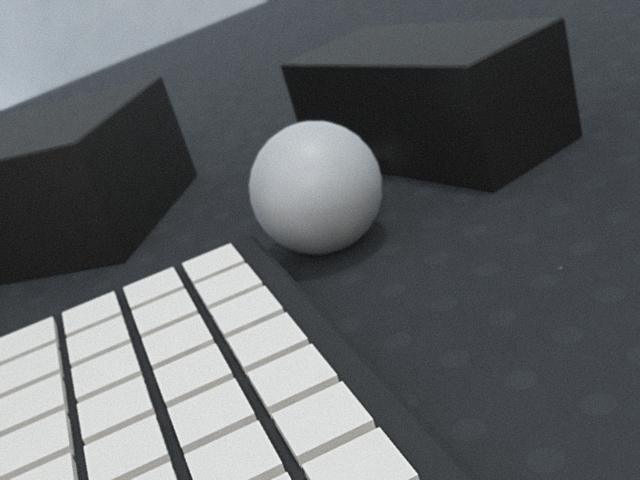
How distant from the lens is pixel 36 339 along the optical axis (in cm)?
23.0

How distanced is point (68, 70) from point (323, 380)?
461.8cm

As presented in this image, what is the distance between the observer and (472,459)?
0.16 m

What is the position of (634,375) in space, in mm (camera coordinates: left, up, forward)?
(-66, -28, 172)

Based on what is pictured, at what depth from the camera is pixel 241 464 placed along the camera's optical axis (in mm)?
154

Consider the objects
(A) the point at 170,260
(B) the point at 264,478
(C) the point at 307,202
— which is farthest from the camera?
(A) the point at 170,260

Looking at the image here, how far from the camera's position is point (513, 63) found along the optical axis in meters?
0.27

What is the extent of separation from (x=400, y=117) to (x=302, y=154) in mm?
63

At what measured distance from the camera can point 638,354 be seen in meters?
0.18

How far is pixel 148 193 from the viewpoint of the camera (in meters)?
0.34

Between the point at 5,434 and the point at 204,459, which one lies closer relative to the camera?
the point at 204,459

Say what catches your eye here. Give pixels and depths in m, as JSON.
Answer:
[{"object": "block", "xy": [446, 97], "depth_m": 0.270}, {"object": "box", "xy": [87, 179], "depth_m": 0.297}]

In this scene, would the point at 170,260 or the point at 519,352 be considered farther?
the point at 170,260

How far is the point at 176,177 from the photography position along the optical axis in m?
0.36

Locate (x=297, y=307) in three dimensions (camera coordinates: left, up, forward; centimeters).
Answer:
(0.6, -1.7, 21.0)

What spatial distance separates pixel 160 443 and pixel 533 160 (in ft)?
0.56

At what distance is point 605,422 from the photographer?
162mm

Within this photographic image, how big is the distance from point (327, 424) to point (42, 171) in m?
0.18
